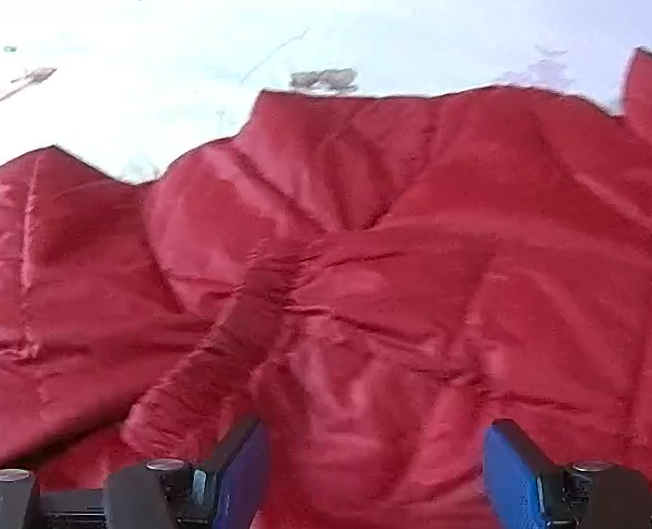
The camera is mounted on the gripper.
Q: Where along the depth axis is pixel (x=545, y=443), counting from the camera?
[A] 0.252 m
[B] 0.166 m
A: B
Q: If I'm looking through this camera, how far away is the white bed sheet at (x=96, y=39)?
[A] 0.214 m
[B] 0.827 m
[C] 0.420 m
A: C
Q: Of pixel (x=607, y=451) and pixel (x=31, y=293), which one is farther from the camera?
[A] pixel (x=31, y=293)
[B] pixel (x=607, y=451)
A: A
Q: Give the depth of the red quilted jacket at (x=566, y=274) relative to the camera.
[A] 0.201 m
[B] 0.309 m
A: A
